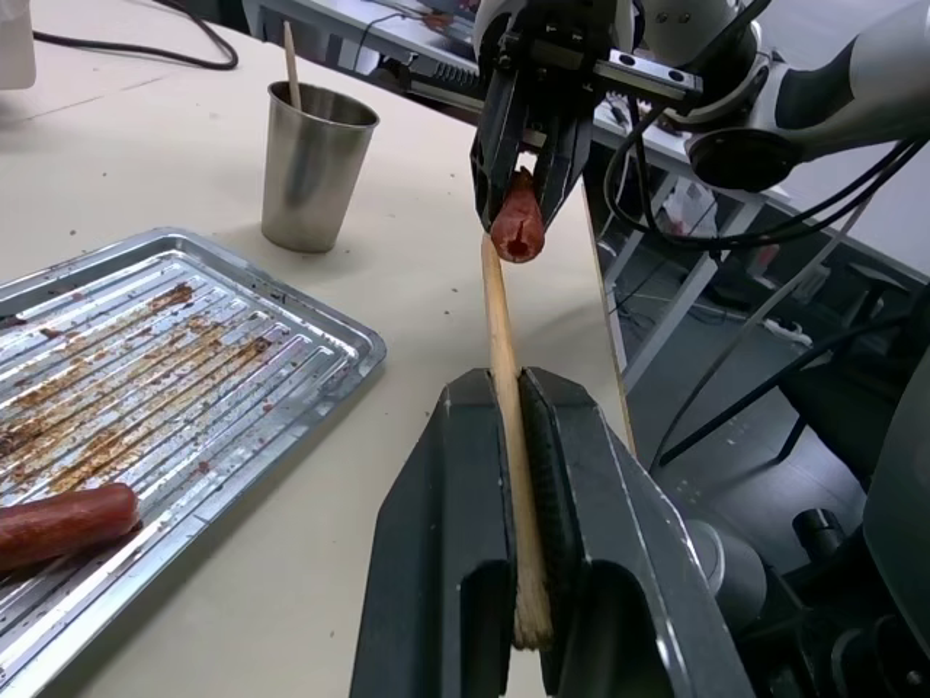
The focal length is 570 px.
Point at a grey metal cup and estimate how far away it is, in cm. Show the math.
Position in the image: (318, 166)
Endpoints: (315, 252), (324, 90)
Size in the image = √((324 - 315)² + (252 - 90)²) = 162 px
Actual size ≈ 10.2 cm
Depth = focal length × actual size / size in the image = 570 × 10.2 / 162 = 35.9 cm
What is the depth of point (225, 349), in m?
0.261
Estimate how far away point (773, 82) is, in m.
0.339
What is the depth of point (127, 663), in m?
0.155
